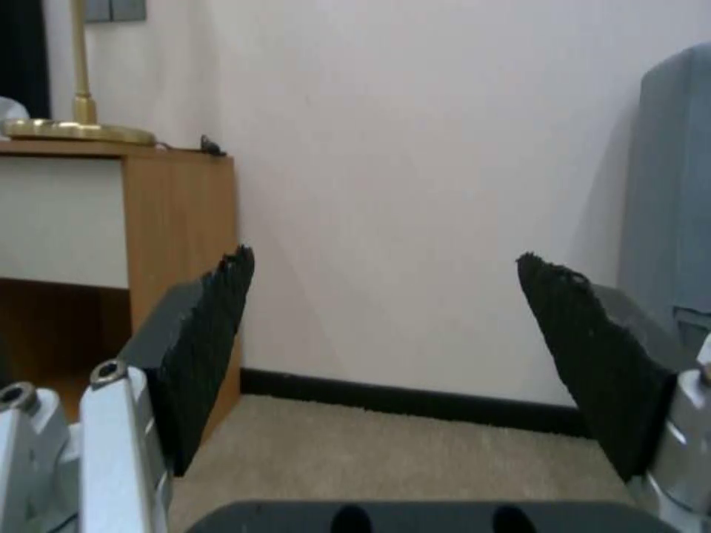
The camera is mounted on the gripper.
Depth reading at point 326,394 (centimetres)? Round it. I'd say 87 cm.
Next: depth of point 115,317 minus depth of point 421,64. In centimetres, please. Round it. About 14 cm further away.
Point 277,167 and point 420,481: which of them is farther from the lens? Point 277,167 lies farther out.
